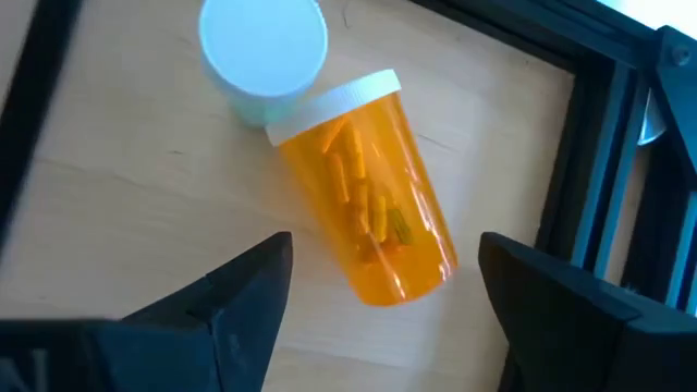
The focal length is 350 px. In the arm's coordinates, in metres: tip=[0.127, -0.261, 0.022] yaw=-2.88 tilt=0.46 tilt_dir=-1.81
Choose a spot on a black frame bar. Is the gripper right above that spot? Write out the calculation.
Black frame bar: at (588, 163)
Spot straight below the gripper: (379, 252)
Offset right in the image: about 0.100 m
Offset up in the image: about 0.033 m
Image right, in the arm's axes = (cos(yaw), sin(yaw)) = (cos(-2.88), sin(-2.88)) = (-0.966, -0.259)
Image up, in the arm's axes = (-sin(yaw), cos(yaw)) = (0.259, -0.966)
Move = offset right * image right + offset up * image up = 0.100 * (-0.966, -0.259) + 0.033 * (0.259, -0.966) = (-0.088, -0.058) m
New position = tip + move = (0.127, -0.261) + (-0.088, -0.058) = (0.039, -0.319) m
Length of the move = sqrt((-0.088)^2 + (-0.058)^2) = 0.105 m
Lined up (within 0.02 m)? 0.105 >= 0.02, so no
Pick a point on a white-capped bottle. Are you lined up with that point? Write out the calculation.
White-capped bottle: at (263, 45)
Spot straight below the gripper: (379, 252)
Offset right in the image: about -0.036 m
Offset up in the image: about 0.049 m
Image right, in the arm's axes = (cos(yaw), sin(yaw)) = (cos(-2.88), sin(-2.88)) = (-0.966, -0.259)
Image up, in the arm's axes = (-sin(yaw), cos(yaw)) = (0.259, -0.966)
Move = offset right * image right + offset up * image up = -0.036 * (-0.966, -0.259) + 0.049 * (0.259, -0.966) = (0.047, -0.038) m
New position = tip + move = (0.127, -0.261) + (0.047, -0.038) = (0.174, -0.299) m
Length of the move = sqrt(0.047^2 + (-0.038)^2) = 0.060 m
Lined up (within 0.02 m)? 0.060 >= 0.02, so no
